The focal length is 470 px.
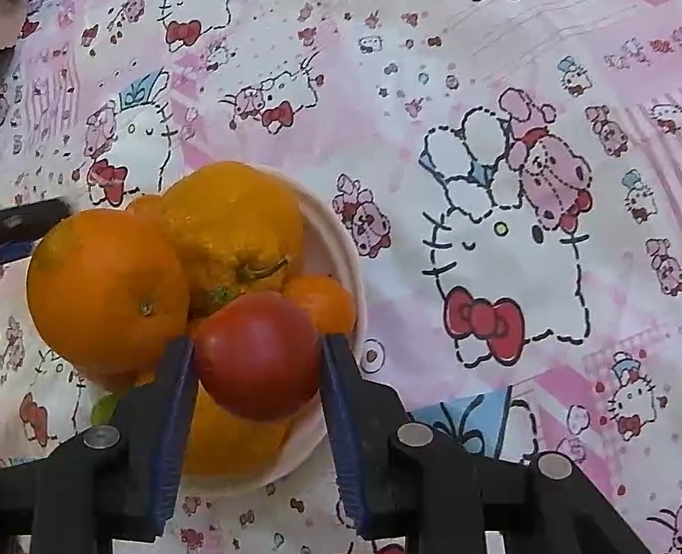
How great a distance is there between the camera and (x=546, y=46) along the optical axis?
0.744 feet

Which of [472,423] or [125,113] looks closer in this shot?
[472,423]

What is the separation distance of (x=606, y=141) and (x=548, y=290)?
0.081 m

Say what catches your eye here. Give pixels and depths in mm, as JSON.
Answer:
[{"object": "plate", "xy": [342, 247], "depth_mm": 243}, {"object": "apple", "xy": [257, 363], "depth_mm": 108}]

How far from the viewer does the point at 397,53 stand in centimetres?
27.3

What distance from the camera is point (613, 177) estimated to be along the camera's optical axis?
7.99 inches

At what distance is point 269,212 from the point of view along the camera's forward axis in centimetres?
21.6

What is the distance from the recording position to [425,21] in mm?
267

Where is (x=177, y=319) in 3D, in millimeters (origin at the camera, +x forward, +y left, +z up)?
(182, 65, -18)

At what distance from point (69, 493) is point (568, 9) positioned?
1.005 ft

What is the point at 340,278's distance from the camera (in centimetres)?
24.3

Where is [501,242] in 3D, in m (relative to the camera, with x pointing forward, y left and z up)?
(0.231, -0.082, 0.016)

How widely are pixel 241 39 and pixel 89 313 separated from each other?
0.883ft

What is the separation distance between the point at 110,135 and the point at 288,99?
183 millimetres

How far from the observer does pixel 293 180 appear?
0.263m

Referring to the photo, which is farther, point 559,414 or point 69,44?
point 69,44

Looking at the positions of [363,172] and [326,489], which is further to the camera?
[363,172]

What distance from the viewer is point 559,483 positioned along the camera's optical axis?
0.073m
